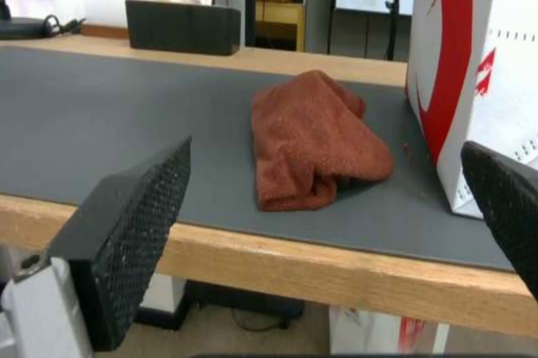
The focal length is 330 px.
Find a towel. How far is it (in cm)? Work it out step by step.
Location: (313, 141)
Edge pixels: (256, 163), (361, 119)
Span in pixels = sqrt((361 - 256)^2 + (163 - 119)^2) = 114 px
Real span ≈ 8.6 cm
Depth = focal length * real span / span in pixels = 330 * 8.6 / 114 = 24.9 cm
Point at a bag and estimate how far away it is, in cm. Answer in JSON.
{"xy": [513, 64], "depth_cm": 20.4}
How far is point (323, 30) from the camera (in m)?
2.59
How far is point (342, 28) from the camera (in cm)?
254.1
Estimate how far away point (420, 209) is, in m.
0.24
